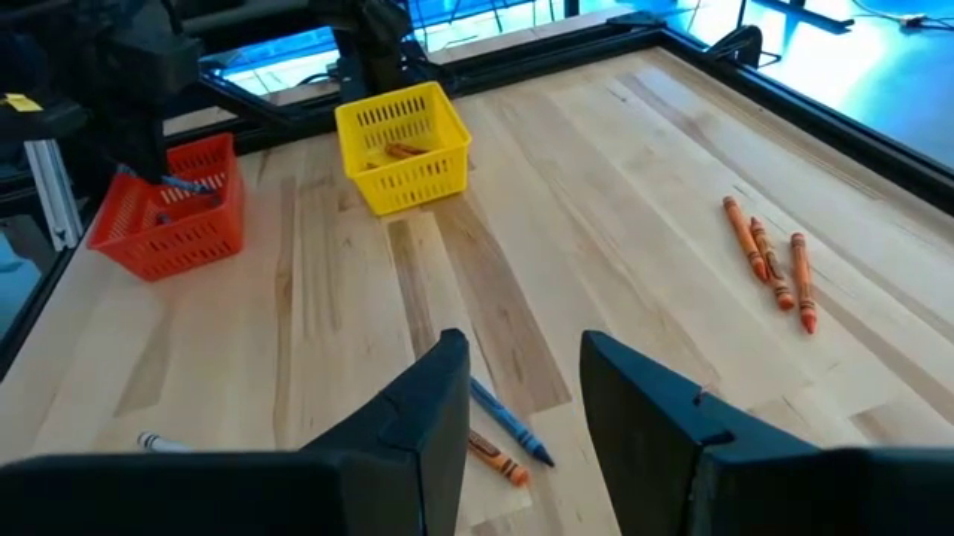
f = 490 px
- If you slide a sheet of paper down over the printed photo from its top edge, which of the blue-grey crayon at x=482, y=395 or the orange-red crayon at x=777, y=276 gets hidden first?
A. the orange-red crayon
B. the blue-grey crayon
- A
- If the orange-red crayon at x=777, y=276 is the target, which direction of camera turn would worsen the aim, right or left?
A. left
B. right
- A
- If the orange-red crayon at x=777, y=276 and the blue-grey crayon at x=482, y=395 were accidentally swapped, on which side of the blue-grey crayon at x=482, y=395 would the orange-red crayon at x=777, y=276 then be, left or right?
A. left
B. right
- A
